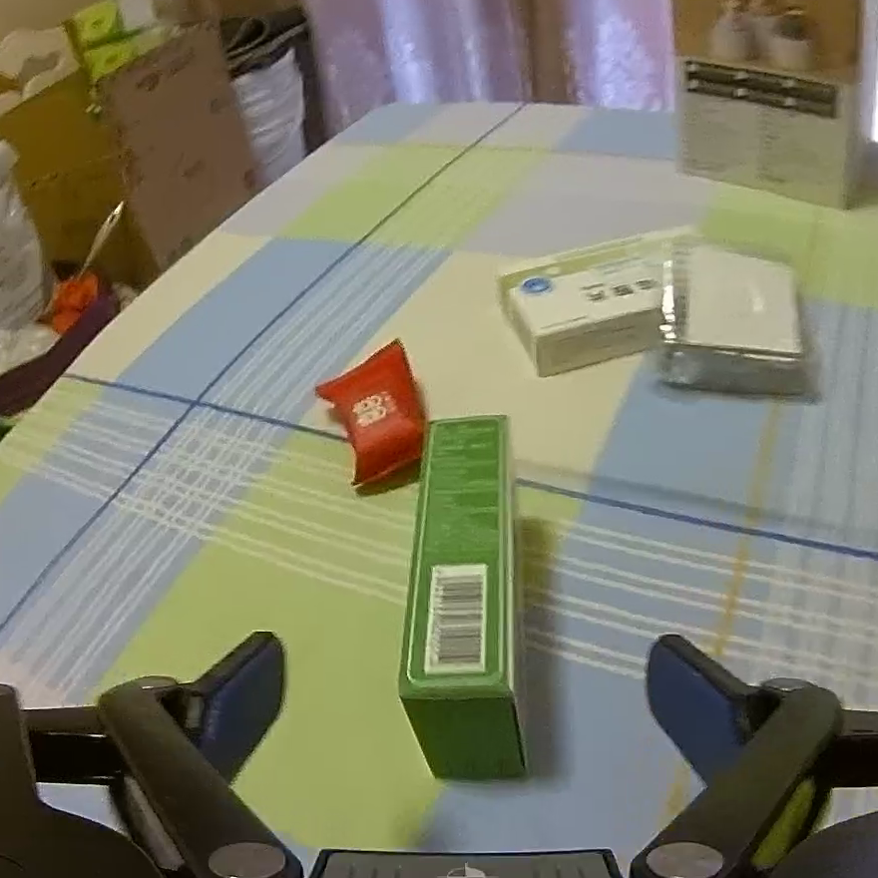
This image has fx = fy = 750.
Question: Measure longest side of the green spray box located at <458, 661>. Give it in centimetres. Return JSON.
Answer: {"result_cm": 11.7}

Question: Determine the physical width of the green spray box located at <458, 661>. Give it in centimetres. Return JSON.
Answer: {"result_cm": 3.0}

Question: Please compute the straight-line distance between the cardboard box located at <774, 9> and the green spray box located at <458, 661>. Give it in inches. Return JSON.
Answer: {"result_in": 16.0}

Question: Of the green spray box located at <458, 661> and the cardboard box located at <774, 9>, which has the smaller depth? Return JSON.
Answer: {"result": "green spray box"}

